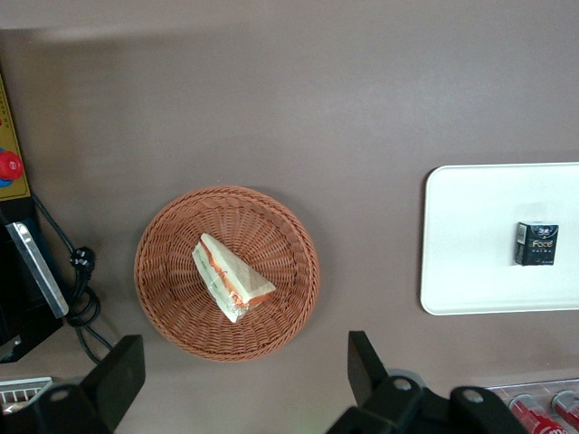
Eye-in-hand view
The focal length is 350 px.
the basket vs the sandwich closest: the sandwich
true width of the basket: 29.2 centimeters
